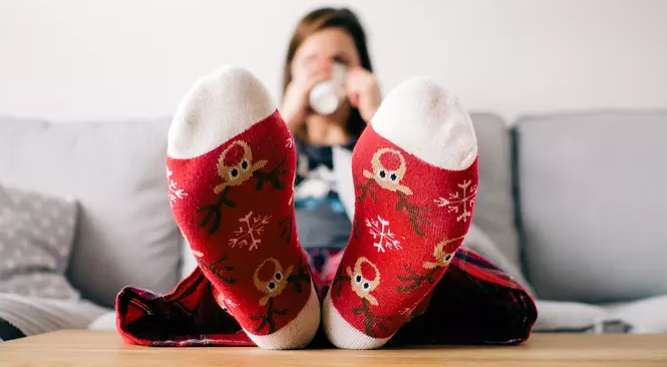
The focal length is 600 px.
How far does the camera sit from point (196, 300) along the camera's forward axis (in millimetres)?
615

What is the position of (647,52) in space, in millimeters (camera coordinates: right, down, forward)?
(774, -322, 1490)

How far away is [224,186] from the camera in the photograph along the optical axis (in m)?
0.47

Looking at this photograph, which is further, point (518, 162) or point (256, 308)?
point (518, 162)

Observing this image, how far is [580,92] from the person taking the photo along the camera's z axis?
149cm

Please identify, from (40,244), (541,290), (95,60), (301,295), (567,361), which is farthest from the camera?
(95,60)

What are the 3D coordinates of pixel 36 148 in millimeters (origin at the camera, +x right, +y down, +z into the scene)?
(-590, -69, 1186)

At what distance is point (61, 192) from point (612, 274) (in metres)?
1.08

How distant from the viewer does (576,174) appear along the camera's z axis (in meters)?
1.24

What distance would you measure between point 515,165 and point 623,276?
32 centimetres

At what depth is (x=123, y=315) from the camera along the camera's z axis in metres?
0.59

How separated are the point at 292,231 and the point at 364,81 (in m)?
0.55

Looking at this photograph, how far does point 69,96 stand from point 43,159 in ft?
1.16

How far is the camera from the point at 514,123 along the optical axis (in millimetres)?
1395

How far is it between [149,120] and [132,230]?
25cm

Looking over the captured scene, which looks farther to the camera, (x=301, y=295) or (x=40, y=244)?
(x=40, y=244)

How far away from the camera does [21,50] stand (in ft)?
4.89

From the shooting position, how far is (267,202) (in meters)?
0.50

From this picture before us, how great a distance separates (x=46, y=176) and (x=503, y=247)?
2.97 feet

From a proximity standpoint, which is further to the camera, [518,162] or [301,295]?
[518,162]

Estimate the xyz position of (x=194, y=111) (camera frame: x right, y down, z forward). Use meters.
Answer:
(-0.11, -0.06, 0.48)

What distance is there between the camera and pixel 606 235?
3.89 feet

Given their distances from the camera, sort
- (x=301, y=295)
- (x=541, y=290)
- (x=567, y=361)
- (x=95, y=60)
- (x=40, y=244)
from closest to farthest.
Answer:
(x=567, y=361) → (x=301, y=295) → (x=40, y=244) → (x=541, y=290) → (x=95, y=60)
